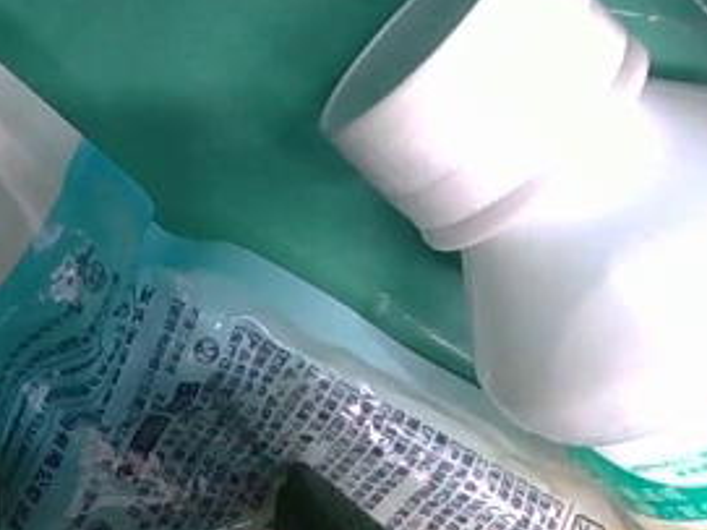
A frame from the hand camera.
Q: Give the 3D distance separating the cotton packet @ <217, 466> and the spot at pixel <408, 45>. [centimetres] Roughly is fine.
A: 6 cm
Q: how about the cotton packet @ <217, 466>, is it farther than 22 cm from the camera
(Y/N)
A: N
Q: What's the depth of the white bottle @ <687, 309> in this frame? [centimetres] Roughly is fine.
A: 11 cm
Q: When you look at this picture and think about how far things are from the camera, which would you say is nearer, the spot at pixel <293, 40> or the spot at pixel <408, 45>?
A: the spot at pixel <408, 45>
